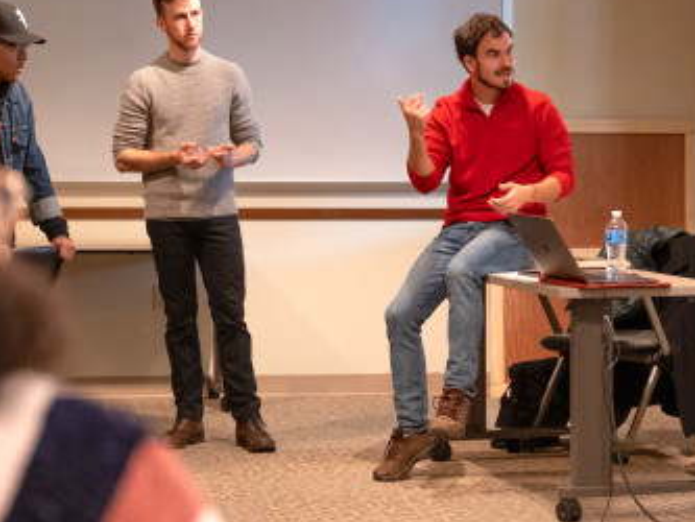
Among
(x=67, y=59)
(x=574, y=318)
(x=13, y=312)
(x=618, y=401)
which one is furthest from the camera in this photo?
(x=67, y=59)

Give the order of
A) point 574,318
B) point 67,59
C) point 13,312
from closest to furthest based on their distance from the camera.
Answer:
1. point 13,312
2. point 574,318
3. point 67,59

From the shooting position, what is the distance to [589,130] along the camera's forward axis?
288 inches

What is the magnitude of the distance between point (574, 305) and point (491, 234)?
0.85 metres

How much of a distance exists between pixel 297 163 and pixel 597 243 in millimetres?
1478

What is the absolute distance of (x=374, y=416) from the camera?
6.65 meters

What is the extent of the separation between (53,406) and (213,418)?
5546mm

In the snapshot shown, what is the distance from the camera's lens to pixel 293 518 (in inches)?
184

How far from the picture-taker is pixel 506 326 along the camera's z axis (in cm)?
731

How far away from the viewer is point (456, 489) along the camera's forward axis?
5097mm

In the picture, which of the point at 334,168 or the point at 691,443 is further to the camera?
the point at 334,168

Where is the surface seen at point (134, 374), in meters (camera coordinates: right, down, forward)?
(-0.96, 0.52, 7.13)

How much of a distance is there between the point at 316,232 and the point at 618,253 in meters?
2.27

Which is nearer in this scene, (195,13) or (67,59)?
(195,13)

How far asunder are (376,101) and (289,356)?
49.1 inches

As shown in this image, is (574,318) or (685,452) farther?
(685,452)

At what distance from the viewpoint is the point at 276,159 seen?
282 inches

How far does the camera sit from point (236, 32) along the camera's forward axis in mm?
7122

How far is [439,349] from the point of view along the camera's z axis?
287 inches

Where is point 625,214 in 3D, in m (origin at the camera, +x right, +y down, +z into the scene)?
(1.32, -0.23, 7.34)

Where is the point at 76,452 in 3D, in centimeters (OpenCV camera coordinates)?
(-17, 12, 102)

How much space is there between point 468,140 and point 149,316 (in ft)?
7.02

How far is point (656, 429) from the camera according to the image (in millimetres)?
6153
